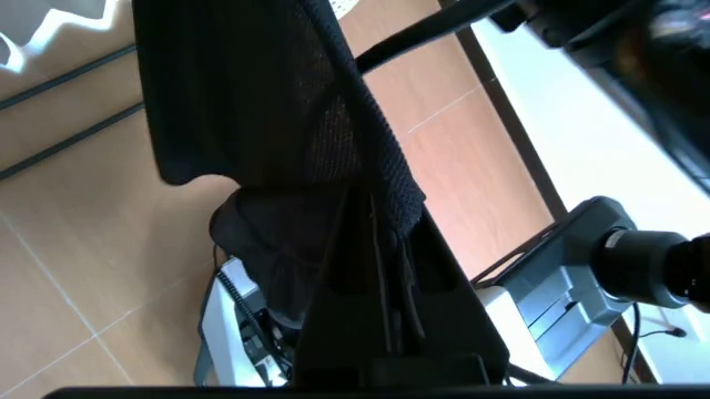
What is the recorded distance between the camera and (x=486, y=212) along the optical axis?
4.708 feet

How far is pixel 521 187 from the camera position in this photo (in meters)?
1.502

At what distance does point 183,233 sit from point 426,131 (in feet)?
3.047

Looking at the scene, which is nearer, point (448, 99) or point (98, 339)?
point (98, 339)

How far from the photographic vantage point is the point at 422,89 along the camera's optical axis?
4.629 ft

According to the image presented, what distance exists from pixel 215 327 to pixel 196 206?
403 mm

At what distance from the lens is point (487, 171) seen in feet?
4.786

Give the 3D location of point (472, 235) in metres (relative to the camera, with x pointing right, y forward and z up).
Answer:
(0.467, 1.404, -0.141)

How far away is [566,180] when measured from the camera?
147.7 cm

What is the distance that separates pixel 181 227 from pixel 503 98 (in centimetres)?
129.0

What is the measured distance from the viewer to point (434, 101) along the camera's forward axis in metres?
1.423

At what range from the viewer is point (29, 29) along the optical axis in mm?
962

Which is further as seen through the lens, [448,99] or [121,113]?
[448,99]

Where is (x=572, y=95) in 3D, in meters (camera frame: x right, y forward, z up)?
(0.776, 1.260, 0.363)

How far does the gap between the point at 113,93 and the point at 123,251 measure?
473 millimetres

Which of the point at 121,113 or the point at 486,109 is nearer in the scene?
the point at 121,113

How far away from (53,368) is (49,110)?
28.25 inches

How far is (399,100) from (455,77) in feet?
0.919

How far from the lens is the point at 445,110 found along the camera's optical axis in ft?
4.699

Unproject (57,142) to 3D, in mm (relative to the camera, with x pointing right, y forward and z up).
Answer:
(-838, 1023, 162)

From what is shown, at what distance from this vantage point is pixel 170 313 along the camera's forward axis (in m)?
1.066
